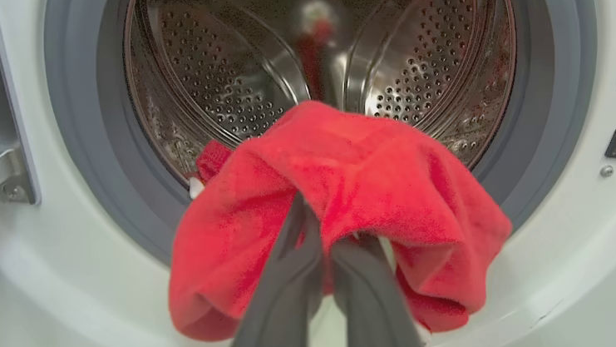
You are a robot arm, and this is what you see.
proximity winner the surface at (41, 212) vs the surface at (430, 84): the surface at (41, 212)
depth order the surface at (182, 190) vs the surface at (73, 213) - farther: the surface at (182, 190)
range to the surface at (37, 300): 30 centimeters
